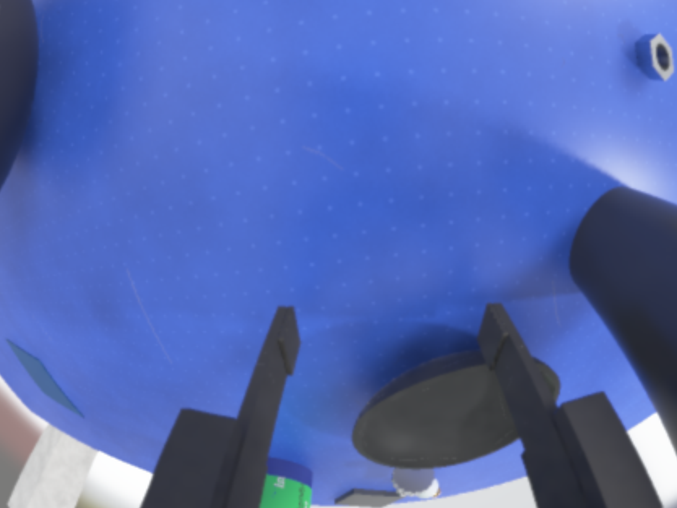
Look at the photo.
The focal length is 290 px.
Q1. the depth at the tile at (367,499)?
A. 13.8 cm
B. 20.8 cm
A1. B. 20.8 cm

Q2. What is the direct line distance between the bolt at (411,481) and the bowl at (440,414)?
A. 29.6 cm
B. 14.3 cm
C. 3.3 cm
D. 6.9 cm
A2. D. 6.9 cm

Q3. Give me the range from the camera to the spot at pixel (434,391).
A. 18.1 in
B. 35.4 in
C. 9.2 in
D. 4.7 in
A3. D. 4.7 in

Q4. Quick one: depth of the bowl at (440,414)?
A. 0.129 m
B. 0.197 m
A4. A. 0.129 m

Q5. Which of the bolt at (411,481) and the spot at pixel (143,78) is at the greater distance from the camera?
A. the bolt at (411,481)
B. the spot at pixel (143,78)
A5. A. the bolt at (411,481)

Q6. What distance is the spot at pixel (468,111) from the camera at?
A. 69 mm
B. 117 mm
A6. A. 69 mm

